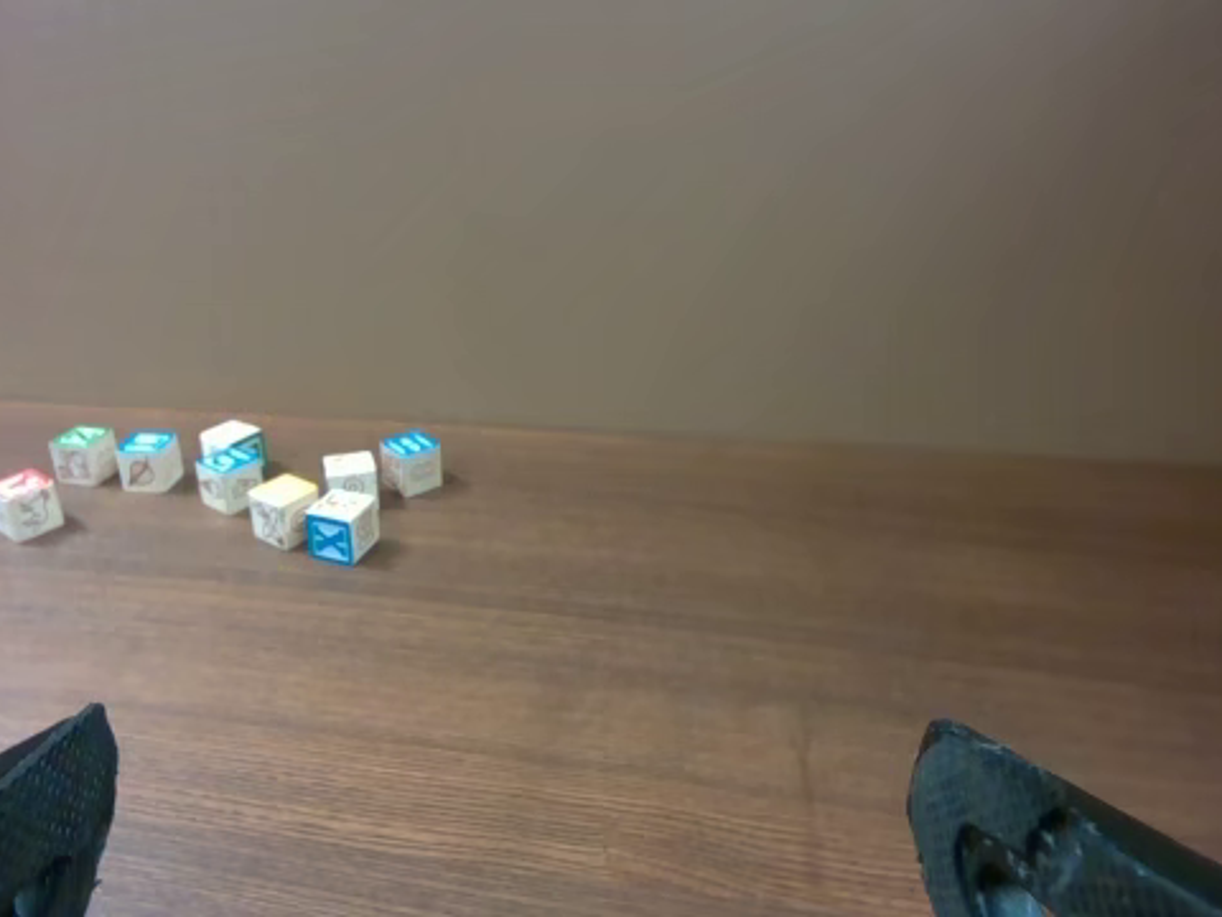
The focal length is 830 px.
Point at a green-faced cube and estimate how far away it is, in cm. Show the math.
Location: (230, 469)
Opposite edges: (230, 447), (230, 513)
Size in the image = 513 - 447 = 66 px
Physical size ≈ 4.2 cm
Depth = focal length × physical size / size in the image = 830 × 4.2 / 66 = 52.8 cm
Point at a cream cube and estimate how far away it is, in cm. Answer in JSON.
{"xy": [82, 447], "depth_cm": 54.5}
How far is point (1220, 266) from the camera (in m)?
0.523
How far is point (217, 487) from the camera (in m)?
0.513
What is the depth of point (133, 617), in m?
0.421
